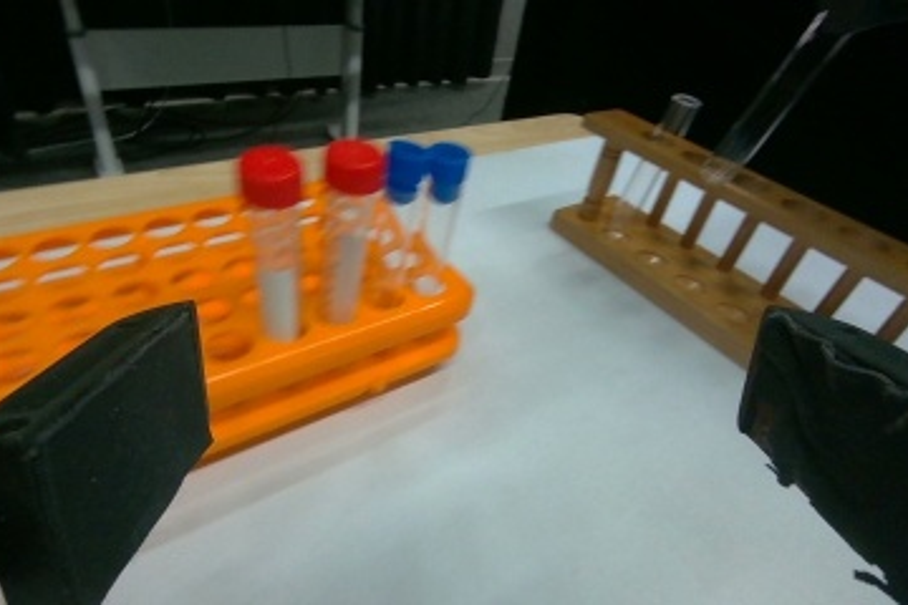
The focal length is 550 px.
I'd like the distance from the camera to the red cap seen at (271, 172). I need it in inches.
6.4 in
Give your best guess for how wide the red cap seen at (271, 172) is. I need it in inches.
0.7 in
